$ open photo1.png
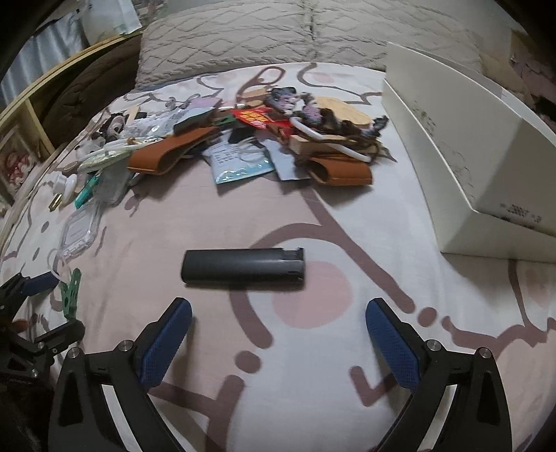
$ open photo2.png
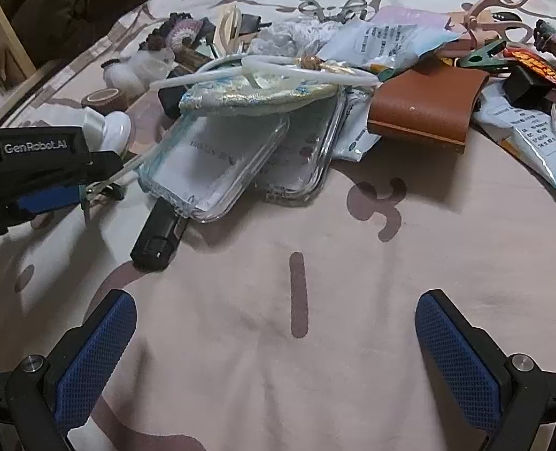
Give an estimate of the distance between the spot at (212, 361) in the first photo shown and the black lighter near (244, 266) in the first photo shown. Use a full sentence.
The distance from the spot at (212, 361) in the first photo shown to the black lighter near (244, 266) in the first photo shown is 2.3 in.

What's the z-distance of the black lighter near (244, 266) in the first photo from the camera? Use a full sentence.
The distance from the camera to the black lighter near (244, 266) in the first photo is 4.8 in.

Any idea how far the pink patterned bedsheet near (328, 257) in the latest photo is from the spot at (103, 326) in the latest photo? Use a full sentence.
The actual distance between the pink patterned bedsheet near (328, 257) in the latest photo and the spot at (103, 326) in the latest photo is close to 3.6 in.

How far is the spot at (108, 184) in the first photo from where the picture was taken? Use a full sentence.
The spot at (108, 184) in the first photo lies at roughly 7.7 in from the camera.

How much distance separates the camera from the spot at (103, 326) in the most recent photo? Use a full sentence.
Seen from the camera, the spot at (103, 326) in the most recent photo lies at a depth of 3.3 in.

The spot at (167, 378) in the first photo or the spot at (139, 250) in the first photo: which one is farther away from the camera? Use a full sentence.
Checking the spot at (167, 378) in the first photo against the spot at (139, 250) in the first photo, the farther from the camera turns out to be the spot at (139, 250) in the first photo.

